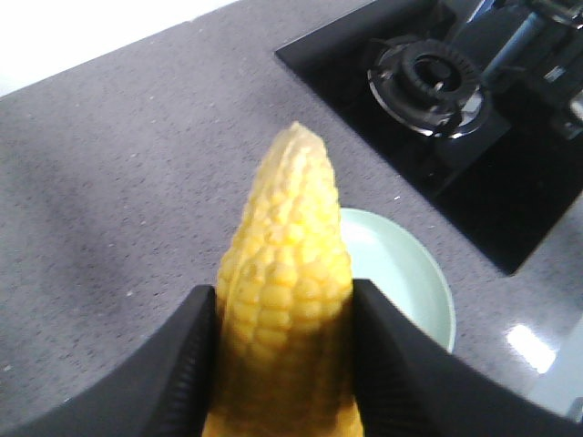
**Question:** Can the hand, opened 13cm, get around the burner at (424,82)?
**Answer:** No

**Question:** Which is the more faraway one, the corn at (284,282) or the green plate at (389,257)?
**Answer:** green plate

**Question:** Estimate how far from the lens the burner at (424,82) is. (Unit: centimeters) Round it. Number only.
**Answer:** 58

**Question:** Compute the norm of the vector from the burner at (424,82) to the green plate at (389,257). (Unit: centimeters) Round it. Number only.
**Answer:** 25

